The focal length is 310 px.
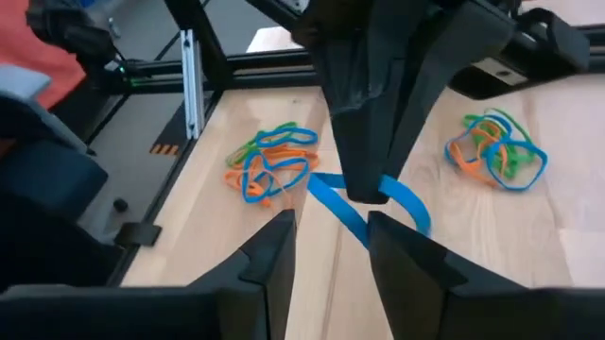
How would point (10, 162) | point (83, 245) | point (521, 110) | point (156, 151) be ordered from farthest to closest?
1. point (156, 151)
2. point (10, 162)
3. point (83, 245)
4. point (521, 110)

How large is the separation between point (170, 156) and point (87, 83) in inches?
33.85

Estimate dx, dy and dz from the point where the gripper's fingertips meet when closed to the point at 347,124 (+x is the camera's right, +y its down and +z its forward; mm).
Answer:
(6, -36, 6)

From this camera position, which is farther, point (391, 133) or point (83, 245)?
point (83, 245)

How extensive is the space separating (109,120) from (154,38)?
0.925 meters

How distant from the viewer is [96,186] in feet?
3.138

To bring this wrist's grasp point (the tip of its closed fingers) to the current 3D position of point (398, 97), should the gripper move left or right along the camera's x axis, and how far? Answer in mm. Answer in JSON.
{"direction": "right", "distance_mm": 24}

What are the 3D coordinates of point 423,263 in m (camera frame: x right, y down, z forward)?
(0.027, 0.021, 0.069)

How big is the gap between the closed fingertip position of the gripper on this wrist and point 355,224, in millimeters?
8

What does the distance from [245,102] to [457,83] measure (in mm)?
359

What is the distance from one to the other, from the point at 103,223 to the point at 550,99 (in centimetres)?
170.9

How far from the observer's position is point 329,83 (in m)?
0.125

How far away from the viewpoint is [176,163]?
0.425 meters

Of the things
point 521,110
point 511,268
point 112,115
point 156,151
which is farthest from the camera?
point 112,115

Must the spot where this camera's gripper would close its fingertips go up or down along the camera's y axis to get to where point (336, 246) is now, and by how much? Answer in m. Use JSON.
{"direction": "down", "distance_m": 0.055}

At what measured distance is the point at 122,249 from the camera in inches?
14.34

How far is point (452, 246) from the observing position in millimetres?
278

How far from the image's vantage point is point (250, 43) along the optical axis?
1.909ft

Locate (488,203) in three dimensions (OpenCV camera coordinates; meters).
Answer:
(0.179, 0.031, 0.295)

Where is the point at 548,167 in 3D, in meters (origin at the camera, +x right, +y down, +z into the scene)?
(0.246, -0.004, 0.303)

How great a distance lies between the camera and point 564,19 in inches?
16.94

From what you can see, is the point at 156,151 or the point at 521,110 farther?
the point at 156,151

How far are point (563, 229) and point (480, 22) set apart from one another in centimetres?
25.3

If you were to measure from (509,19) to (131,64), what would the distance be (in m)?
0.627

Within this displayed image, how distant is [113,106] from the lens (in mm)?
2106

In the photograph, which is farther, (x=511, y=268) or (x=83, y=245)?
(x=83, y=245)

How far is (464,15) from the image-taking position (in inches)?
4.05
